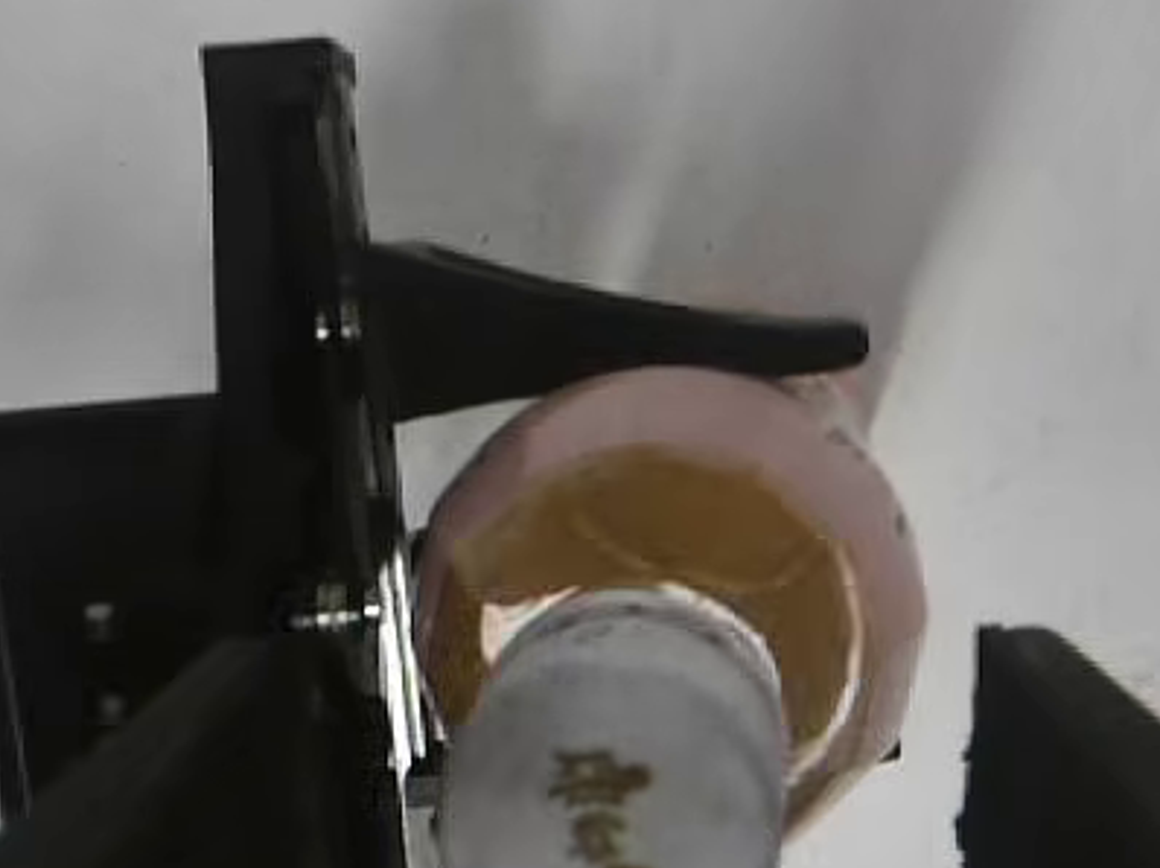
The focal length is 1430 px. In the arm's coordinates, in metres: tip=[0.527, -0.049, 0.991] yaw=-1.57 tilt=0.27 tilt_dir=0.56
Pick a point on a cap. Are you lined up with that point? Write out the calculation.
Cap: pixel (613, 828)
Where the gripper would land: (634, 738)
Offset right in the image ≈ -0.001 m
Offset up in the image ≈ -0.004 m
Image right, in the arm's axes = (cos(yaw), sin(yaw)) = (cos(-1.57), sin(-1.57)) = (0.001, -1.000)
Image up, in the arm's axes = (-sin(yaw), cos(yaw)) = (1.000, 0.001)
Move = offset right × image right + offset up × image up = -0.001 × (0.001, -1.000) + (-0.004) × (1.000, 0.001) = (-0.004, 0.001) m
Target = tip + move = (0.527, -0.049) + (-0.004, 0.001) = (0.523, -0.048) m
Length of the move = √((-0.004)² + 0.001²) = 0.004 m
Lined up (within 0.02 m)? 0.004 < 0.02, so yes
